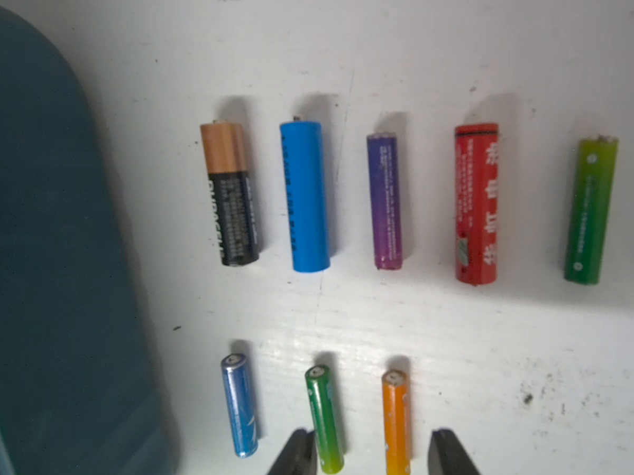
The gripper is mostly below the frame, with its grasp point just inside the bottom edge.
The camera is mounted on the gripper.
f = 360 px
Is the blue battery @ (301, 133) positioned less than 0.21 m from the arm's fingertips? -> Yes
What advance is still needed to bring the fingertips level with the small green battery @ (597, 150) (m)? -> 0.043 m
in the cam frame, jaws up or down toward the small green battery @ (597, 150) -> Up
Which direction and how far sideways to align the fingertips with the small green battery @ (597, 150) (m)? -> 0.068 m to the right
